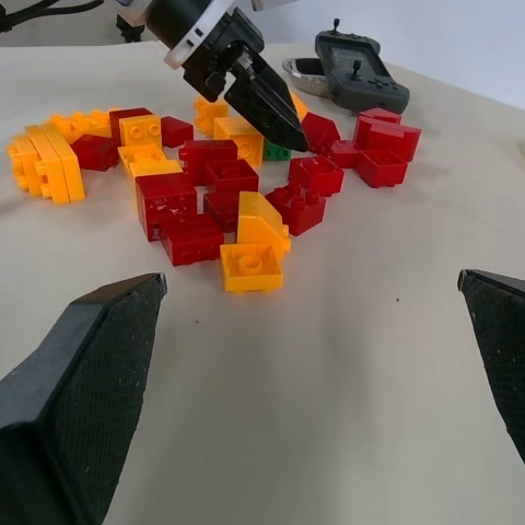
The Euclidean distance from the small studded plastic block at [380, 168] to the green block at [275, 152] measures 9.0 centimeters.
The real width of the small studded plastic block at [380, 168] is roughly 4.3 centimeters.
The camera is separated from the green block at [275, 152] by 37.1 centimeters.
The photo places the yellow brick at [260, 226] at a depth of 24.3 centimeters.
